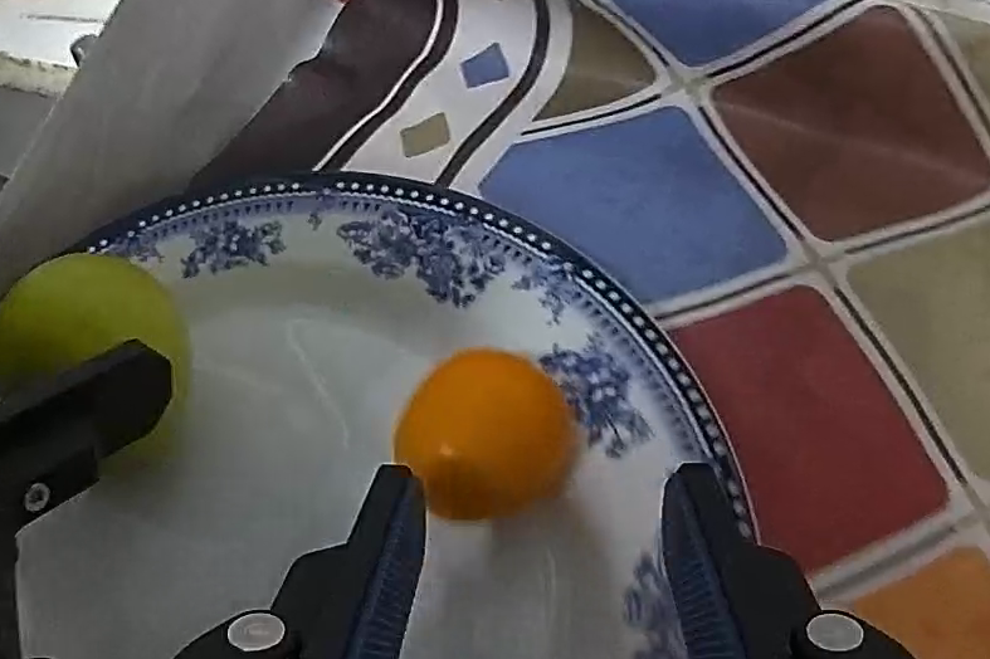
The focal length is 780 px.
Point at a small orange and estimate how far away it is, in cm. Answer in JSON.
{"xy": [486, 435], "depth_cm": 14.1}
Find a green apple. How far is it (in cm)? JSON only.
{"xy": [74, 304], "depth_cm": 14.6}
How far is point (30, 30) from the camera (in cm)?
33.1
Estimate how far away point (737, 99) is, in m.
0.225
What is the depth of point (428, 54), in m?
0.257
